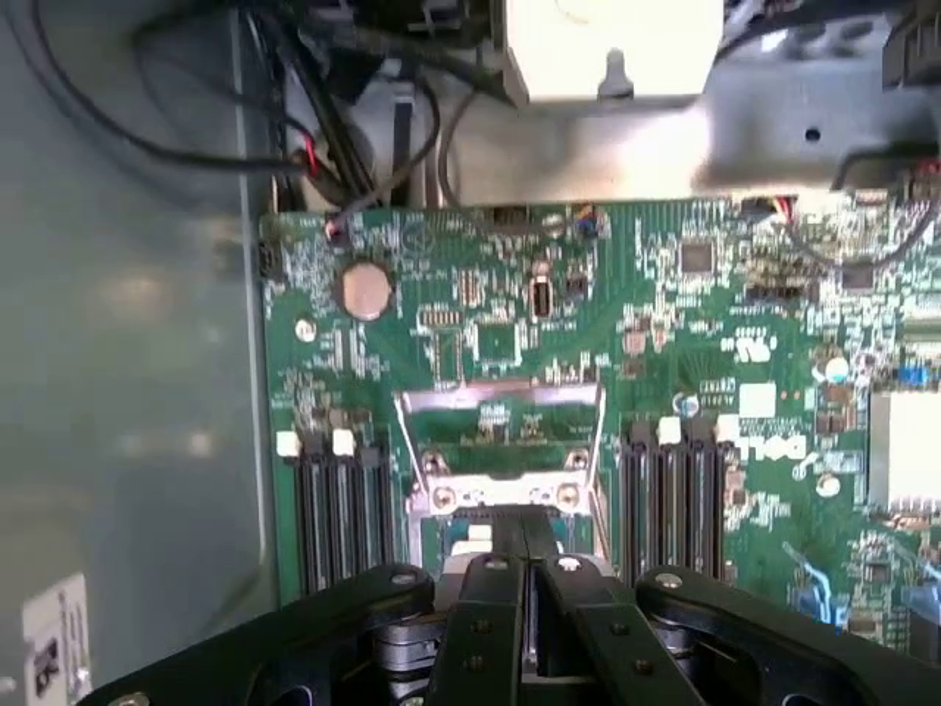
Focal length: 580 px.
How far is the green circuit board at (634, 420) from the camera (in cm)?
21.8
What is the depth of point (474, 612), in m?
0.090
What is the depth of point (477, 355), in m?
0.217
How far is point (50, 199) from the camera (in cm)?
11.7
